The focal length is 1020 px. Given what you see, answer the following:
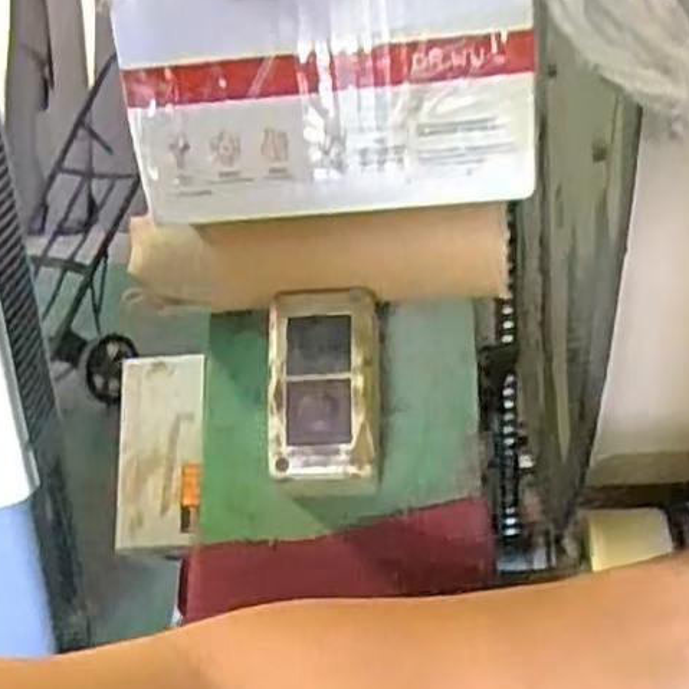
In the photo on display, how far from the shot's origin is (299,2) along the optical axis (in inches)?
14.49

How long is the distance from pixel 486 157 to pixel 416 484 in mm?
136

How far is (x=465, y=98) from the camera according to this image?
0.372 m

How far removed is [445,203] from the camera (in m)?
0.386

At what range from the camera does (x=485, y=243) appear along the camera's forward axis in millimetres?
413

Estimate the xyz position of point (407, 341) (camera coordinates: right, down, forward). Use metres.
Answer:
(0.028, -0.001, 0.452)

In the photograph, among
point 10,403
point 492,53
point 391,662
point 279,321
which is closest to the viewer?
point 391,662

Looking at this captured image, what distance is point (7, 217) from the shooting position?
2344 mm

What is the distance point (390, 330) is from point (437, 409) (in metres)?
0.040

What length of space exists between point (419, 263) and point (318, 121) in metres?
0.076

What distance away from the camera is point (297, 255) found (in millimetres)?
418

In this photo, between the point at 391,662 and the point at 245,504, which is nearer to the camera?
the point at 391,662

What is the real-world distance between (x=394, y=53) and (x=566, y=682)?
0.225m

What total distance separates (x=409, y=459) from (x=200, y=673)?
17.0cm

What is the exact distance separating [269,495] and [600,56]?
0.210 m

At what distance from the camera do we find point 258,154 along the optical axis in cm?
38.3

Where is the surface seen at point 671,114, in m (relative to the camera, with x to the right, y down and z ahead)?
(0.126, -0.089, 0.412)

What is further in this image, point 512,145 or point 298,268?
point 298,268

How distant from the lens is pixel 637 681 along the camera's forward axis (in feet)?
1.202

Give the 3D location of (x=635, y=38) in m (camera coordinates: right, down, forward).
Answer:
(0.103, -0.108, 0.380)

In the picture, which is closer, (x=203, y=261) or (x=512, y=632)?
(x=512, y=632)

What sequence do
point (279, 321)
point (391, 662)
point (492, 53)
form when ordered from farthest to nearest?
1. point (279, 321)
2. point (492, 53)
3. point (391, 662)

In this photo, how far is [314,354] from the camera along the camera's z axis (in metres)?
0.404
